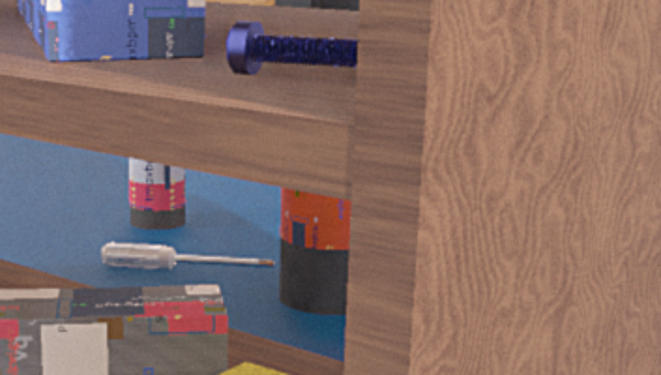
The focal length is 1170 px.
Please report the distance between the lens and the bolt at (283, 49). Roughly 332 millimetres
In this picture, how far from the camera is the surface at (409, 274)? Roughly 266 millimetres
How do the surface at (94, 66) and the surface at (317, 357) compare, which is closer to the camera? The surface at (94, 66)
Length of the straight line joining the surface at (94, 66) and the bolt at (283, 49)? Roughly 62 millimetres
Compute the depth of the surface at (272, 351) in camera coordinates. Roughly 583 millimetres
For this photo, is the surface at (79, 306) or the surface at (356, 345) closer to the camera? The surface at (356, 345)
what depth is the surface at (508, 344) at Roughly 312 millimetres
